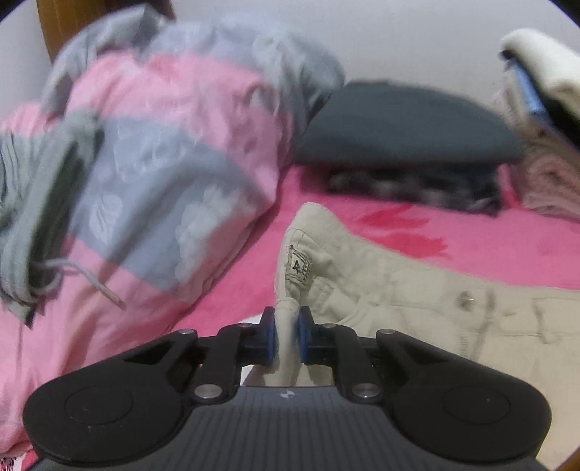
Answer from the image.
Which is at a greater distance from the camera, the spot at 459,447 or the spot at 483,209? Format: JSON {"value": "spot at 483,209"}
How far does the camera sit from the spot at 220,211, in inches? Format: JSON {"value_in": 9.5}
Judging by depth only, is the spot at 478,184 nearer to the viewer than the spot at 169,189? Format: JSON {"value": false}
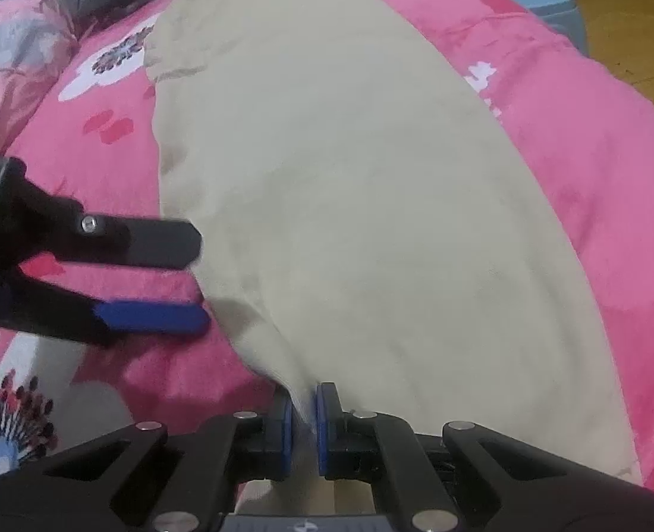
Which is at a greater distance from the camera, the spot at 208,529 or the spot at 384,275? Format: JSON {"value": "spot at 384,275"}
How far does the camera sit from the spot at 607,282, in inches? Format: JSON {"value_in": 6.4}
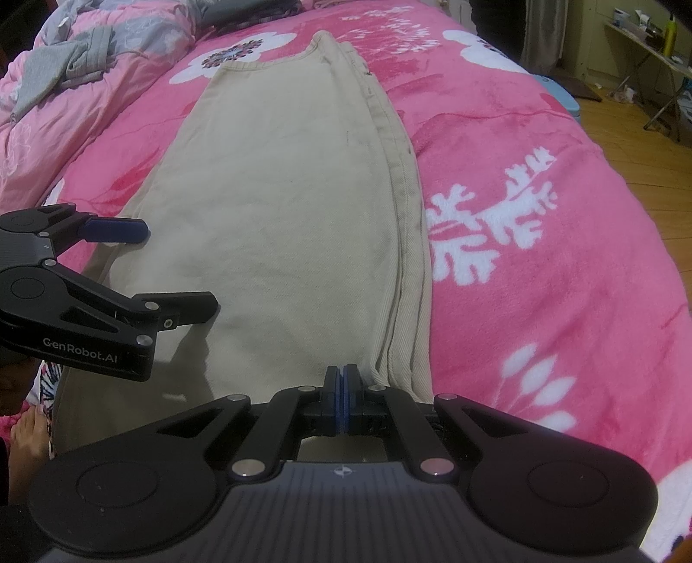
Which is at a greater distance from the camera, the spot at 600,244 or the spot at 456,94? Format: JSON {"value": "spot at 456,94"}
How far does the camera sit from the spot at 190,157, in inches? Format: JSON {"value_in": 9.6}
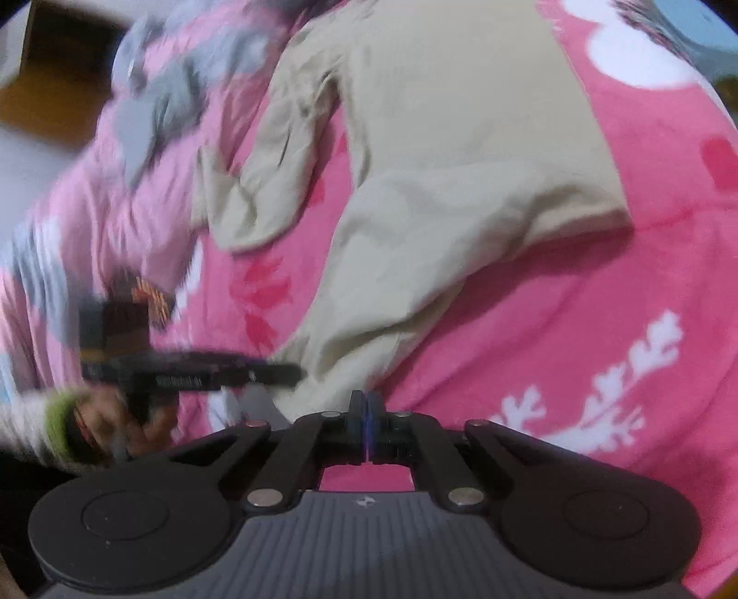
Which is at a greater distance from the camera, the spot at 617,418 or the spot at 163,261? Format: JSON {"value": "spot at 163,261"}
How far does the camera sit from the spot at 330,453, in inches? Format: JSON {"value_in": 3.5}
